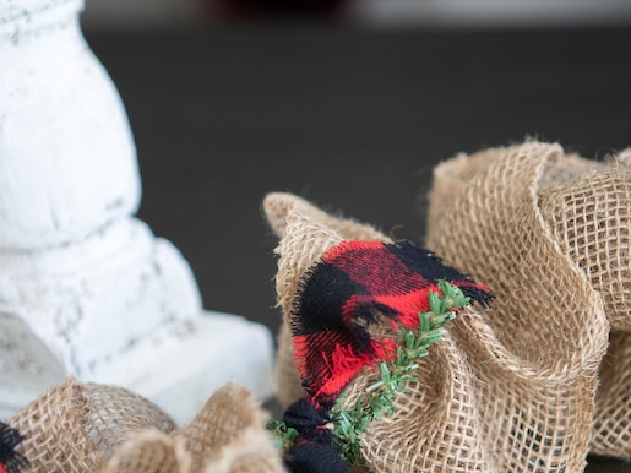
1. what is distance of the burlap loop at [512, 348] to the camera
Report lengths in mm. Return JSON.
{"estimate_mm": 547}
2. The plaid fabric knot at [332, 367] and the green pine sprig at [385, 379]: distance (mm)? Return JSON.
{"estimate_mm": 16}
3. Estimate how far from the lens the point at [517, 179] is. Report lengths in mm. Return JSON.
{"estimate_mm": 560}
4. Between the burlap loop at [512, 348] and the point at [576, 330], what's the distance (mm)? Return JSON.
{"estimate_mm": 30}
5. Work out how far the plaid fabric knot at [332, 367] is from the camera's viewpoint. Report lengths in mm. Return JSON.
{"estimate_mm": 519}
